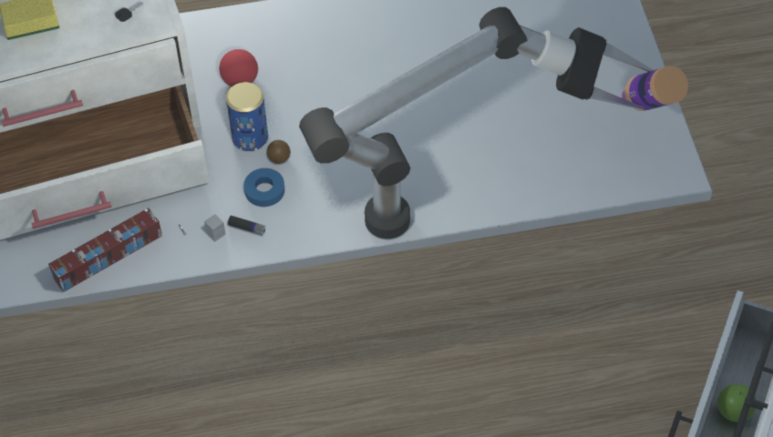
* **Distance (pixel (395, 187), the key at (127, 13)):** 54 cm
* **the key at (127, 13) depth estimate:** 279 cm
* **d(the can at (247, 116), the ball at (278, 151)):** 9 cm
